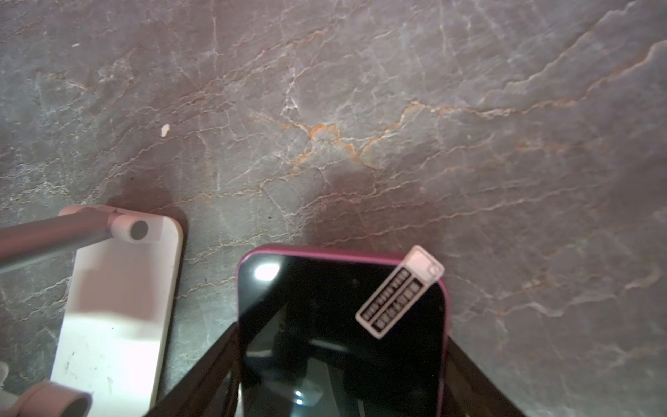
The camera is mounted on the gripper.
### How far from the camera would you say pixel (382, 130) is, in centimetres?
12 cm

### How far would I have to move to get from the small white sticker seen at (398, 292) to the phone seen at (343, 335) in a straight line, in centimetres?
2 cm

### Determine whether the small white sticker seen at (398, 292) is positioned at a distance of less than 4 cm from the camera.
No

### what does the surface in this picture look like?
it's a grey, marble-like surface with pale and orange-brown veins.

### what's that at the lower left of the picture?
it's a flat white slab with rounded corners, with a grey tube reaching over it.

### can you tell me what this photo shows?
a glossy black object with a maroon edge and a white label sits at the bottom, with a white slab and a grey tube to its left, over a veined grey surface.

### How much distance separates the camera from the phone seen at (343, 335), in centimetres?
8 cm

